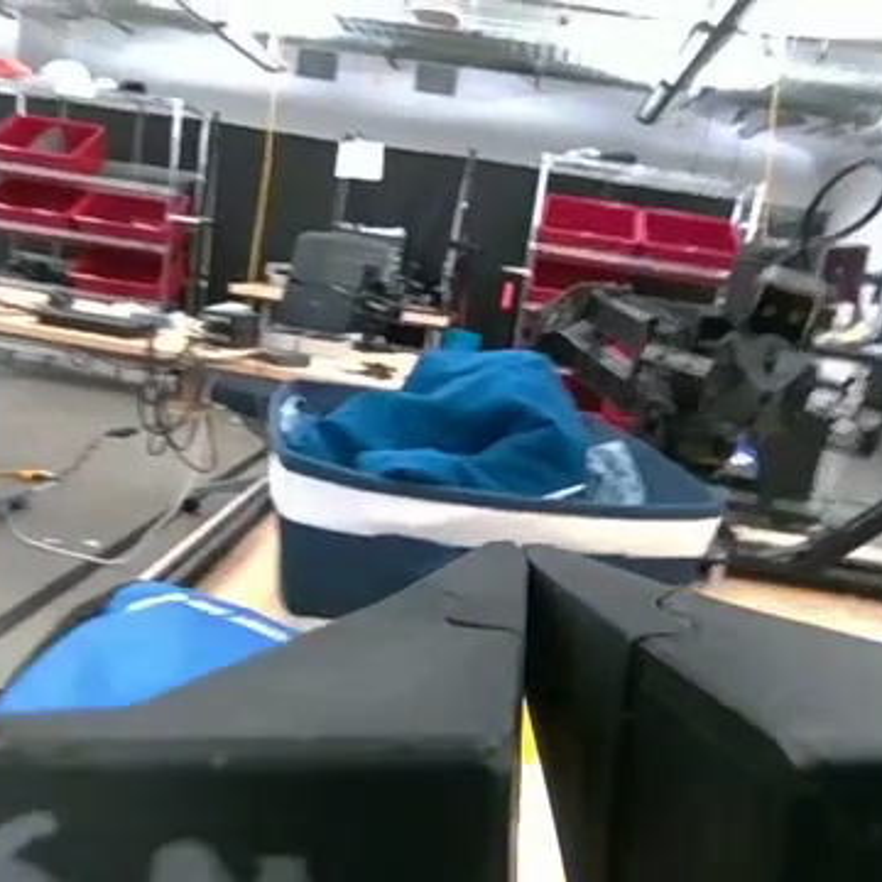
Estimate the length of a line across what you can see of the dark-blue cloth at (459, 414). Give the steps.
Real span ≈ 16.1 cm
Opposite edges: (346, 401), (584, 430)
Span in pixels = √((584 − 346)² + (430 − 401)²) = 240 px
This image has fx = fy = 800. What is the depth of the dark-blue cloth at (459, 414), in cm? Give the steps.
Depth = focal length × real span ÷ span in pixels = 800 × 16.1 ÷ 240 = 53.7 cm
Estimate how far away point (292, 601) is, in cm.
47.2
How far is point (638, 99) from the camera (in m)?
4.761
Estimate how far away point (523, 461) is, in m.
0.486
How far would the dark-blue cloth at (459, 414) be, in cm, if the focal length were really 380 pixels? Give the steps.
Depth = focal length × real span ÷ span in pixels = 380 × 16.1 ÷ 240 = 25.5 cm
